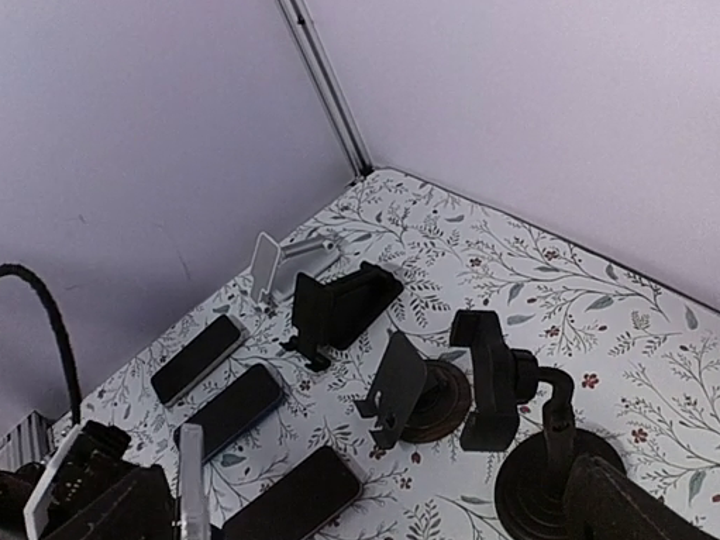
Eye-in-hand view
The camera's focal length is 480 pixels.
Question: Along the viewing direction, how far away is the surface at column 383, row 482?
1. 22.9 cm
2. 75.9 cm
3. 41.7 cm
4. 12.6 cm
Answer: 3. 41.7 cm

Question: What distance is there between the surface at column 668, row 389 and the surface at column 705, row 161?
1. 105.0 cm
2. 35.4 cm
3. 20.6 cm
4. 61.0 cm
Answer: 3. 20.6 cm

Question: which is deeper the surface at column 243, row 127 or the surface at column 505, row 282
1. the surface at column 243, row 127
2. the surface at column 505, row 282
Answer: 1. the surface at column 243, row 127

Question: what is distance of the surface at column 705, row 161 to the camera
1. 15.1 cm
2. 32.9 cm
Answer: 2. 32.9 cm

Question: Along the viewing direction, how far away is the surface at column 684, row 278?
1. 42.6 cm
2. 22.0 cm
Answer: 1. 42.6 cm

